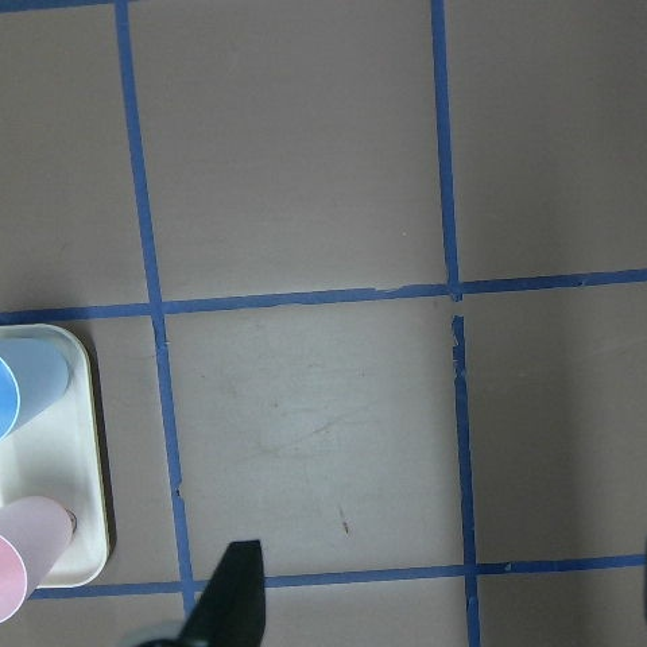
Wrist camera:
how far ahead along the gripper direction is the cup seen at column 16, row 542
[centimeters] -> The cup seen at column 16, row 542 is 27.1 cm ahead.
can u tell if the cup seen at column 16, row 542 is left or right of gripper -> Looks like left.
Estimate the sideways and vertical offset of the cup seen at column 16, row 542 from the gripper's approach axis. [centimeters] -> The gripper should go 29.1 cm left and 12.9 cm down.
